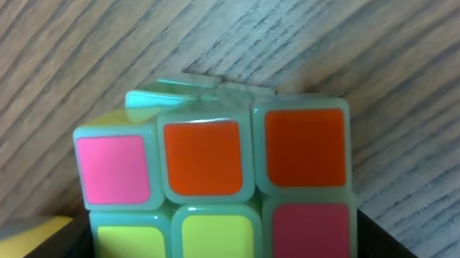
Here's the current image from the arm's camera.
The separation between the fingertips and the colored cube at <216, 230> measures 0.027 m.
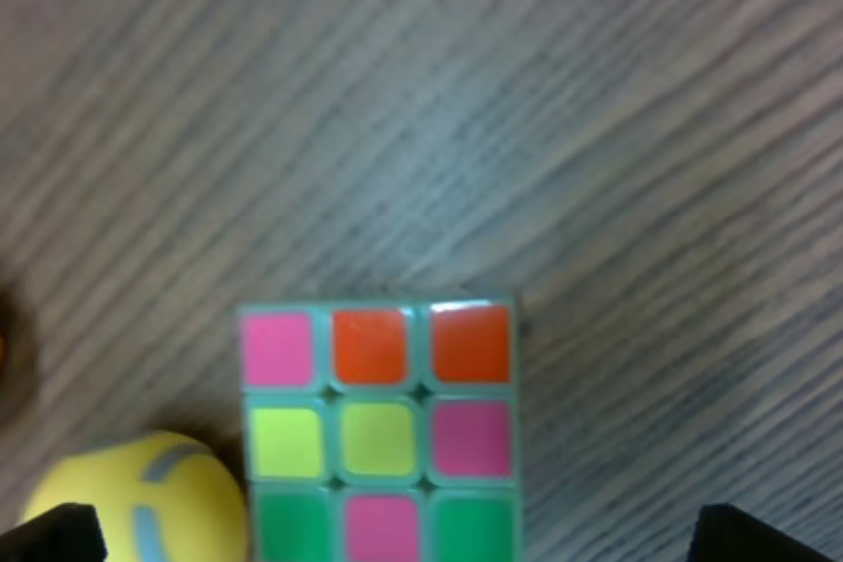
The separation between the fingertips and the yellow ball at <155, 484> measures 0.079 m.
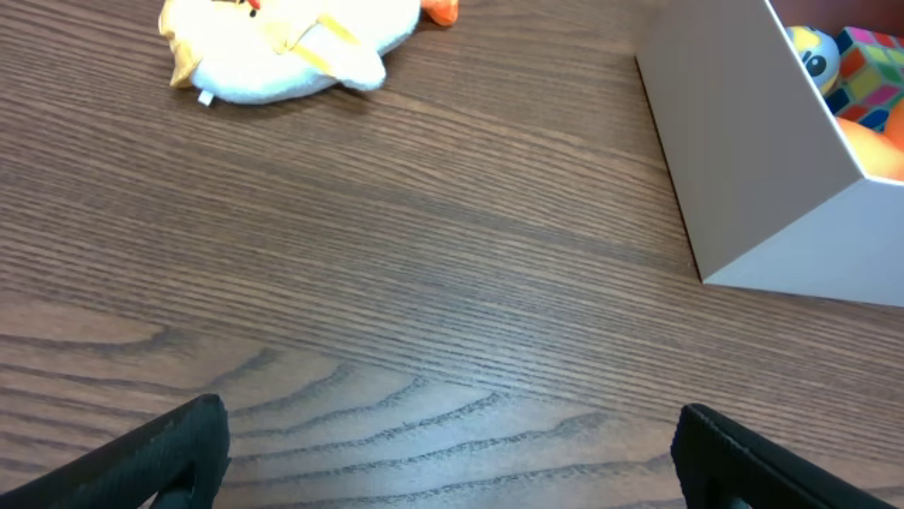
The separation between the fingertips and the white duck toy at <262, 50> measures 0.197 m.
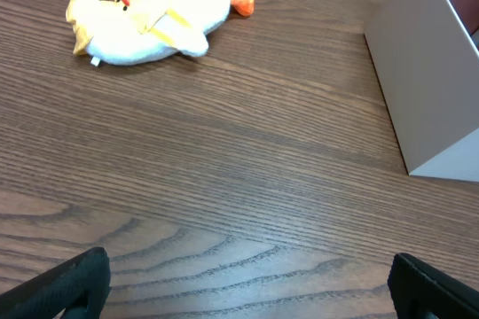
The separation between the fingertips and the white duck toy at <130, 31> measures 0.197 m.
